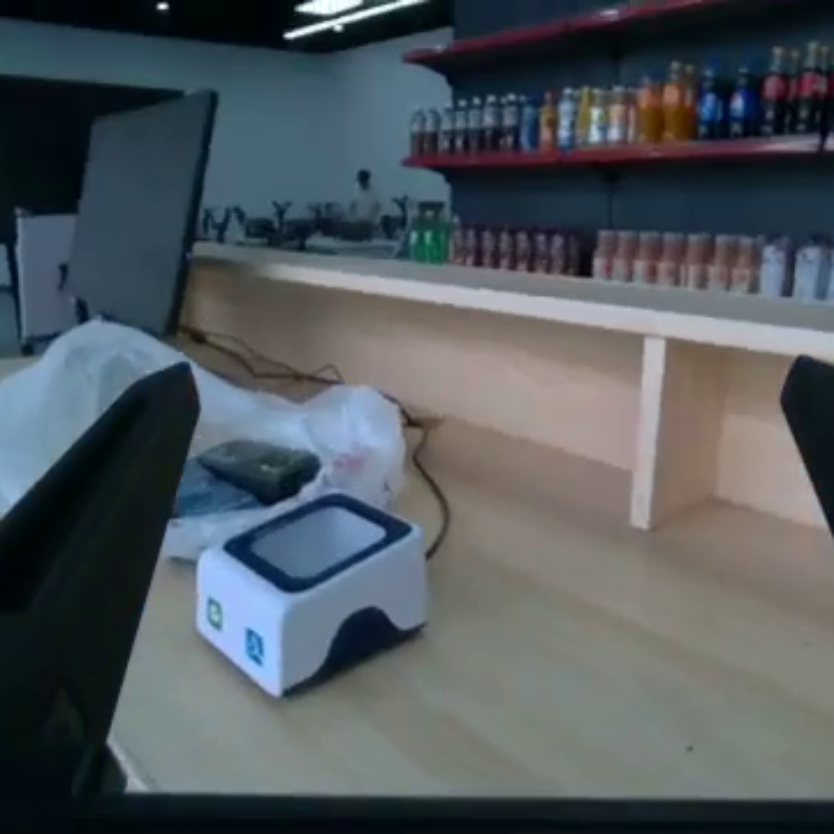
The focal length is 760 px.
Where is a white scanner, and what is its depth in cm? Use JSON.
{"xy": [309, 591], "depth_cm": 40.9}
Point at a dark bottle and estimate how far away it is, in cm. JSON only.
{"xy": [253, 471], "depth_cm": 65.7}
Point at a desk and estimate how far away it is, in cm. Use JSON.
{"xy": [628, 672], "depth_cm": 43.5}
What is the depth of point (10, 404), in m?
0.604
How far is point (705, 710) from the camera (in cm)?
40.3
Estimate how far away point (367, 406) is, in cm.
69.9
